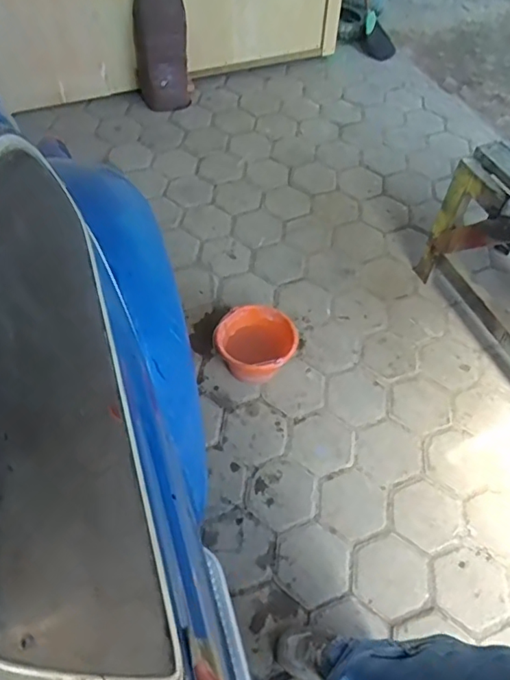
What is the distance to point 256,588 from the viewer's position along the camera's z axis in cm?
137.2

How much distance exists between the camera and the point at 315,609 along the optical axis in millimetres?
1342

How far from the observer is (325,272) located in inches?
79.05

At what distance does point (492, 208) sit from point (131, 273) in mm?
1097

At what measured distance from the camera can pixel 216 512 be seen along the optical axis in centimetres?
147.3

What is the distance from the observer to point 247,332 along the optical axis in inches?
65.34

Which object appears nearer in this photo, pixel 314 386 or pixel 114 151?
pixel 314 386

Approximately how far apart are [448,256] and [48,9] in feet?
5.72

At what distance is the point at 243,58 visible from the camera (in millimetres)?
2603

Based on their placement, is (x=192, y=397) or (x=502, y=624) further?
(x=502, y=624)

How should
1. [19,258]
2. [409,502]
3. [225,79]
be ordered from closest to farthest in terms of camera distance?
[19,258]
[409,502]
[225,79]

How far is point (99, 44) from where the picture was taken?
2.21 m

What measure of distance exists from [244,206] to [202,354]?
2.381 ft

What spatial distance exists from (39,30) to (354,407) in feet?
6.06

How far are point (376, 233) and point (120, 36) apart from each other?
1319mm

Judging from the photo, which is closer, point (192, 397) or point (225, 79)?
point (192, 397)

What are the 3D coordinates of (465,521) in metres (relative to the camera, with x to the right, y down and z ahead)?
(0.577, 0.498, 1.489)

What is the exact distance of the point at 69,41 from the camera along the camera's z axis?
215.6 centimetres

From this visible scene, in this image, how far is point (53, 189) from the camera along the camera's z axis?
69.2cm

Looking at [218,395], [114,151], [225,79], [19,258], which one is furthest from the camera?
[225,79]

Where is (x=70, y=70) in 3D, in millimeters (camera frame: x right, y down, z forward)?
(-760, -1110, 2231)

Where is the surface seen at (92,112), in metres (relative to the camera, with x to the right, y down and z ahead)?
(-0.715, -0.998, 2.381)

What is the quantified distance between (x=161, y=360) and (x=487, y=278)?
4.964ft
